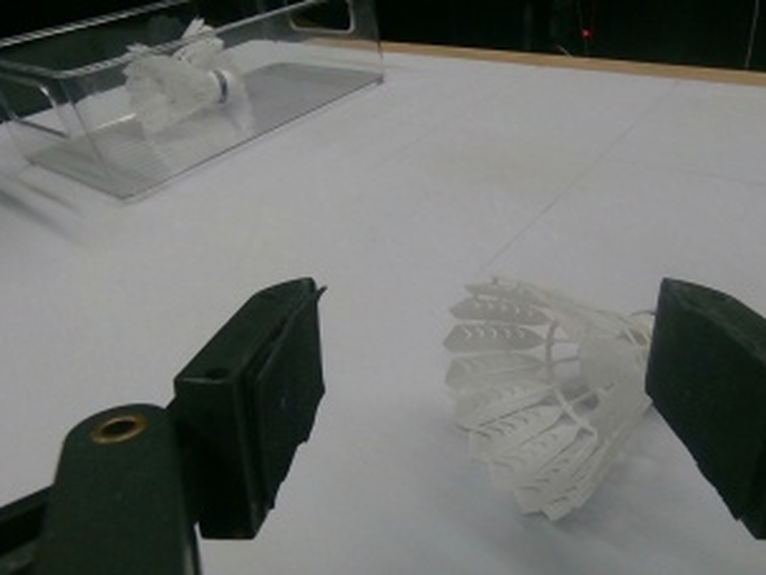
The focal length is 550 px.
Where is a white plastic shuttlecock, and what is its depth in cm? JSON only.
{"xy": [185, 81], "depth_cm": 33.1}
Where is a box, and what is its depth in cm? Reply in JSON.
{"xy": [129, 92], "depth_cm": 30.8}
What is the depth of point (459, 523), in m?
0.151
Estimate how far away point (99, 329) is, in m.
0.236
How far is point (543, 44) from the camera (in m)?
1.473
